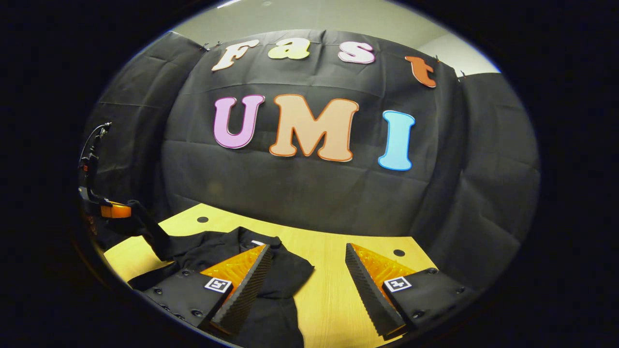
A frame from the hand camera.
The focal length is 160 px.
If I'm looking through this camera, how far away is the point at 356,128?
[A] 58.5cm
[B] 96.0cm
A
The jacket at 273,271 is how far from the camera?
[A] 18.1cm
[B] 37.6cm
B
Is the table at 329,290 at less than 15cm from the camera?
[A] Yes
[B] No
B
Range to the point at 386,90?
[A] 94.0cm
[B] 173.1cm
[C] 51.0cm
C
Are the camera and the point at 249,201 separated by more than 100cm?
[A] Yes
[B] No
B
